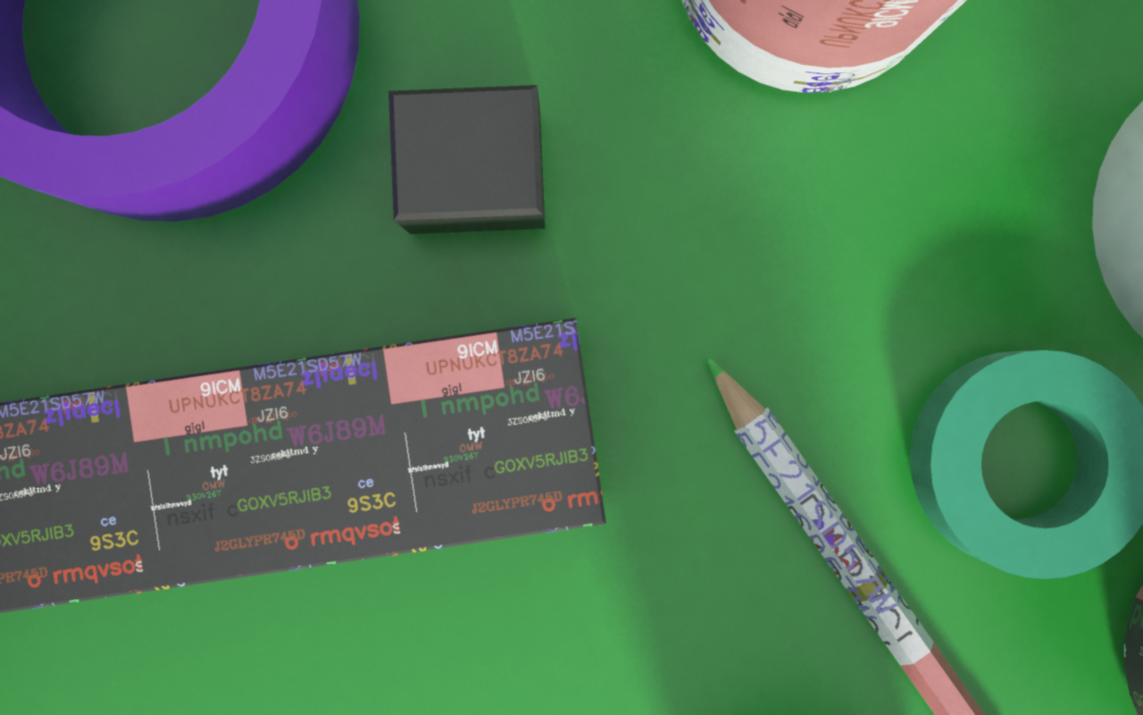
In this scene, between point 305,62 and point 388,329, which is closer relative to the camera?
point 305,62

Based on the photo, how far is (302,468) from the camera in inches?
11.36

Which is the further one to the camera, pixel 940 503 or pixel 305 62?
pixel 940 503

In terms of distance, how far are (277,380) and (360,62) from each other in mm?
93

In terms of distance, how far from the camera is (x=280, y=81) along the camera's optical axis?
0.279 m

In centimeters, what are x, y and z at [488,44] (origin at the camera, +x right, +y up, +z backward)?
(-2.2, 8.3, -32.8)

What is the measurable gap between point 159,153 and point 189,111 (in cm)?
1.2

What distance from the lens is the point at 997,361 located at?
308mm

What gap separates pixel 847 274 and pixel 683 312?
4.5cm

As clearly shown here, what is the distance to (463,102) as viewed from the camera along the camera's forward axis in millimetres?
294

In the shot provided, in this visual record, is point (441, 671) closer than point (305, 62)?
No

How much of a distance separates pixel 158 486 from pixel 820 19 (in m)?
0.183

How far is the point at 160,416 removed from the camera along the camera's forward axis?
0.289 m

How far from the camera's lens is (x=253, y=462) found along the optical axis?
289 mm

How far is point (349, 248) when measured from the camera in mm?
327

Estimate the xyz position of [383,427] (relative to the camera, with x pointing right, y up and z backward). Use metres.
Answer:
(-0.044, -0.016, -0.289)

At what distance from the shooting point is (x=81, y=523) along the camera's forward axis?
0.946ft

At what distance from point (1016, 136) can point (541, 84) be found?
12.7 cm

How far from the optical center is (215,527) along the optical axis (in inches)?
11.36

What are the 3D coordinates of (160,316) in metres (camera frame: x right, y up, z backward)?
(-0.109, 0.011, -0.327)

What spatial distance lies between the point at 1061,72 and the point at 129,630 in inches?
11.36
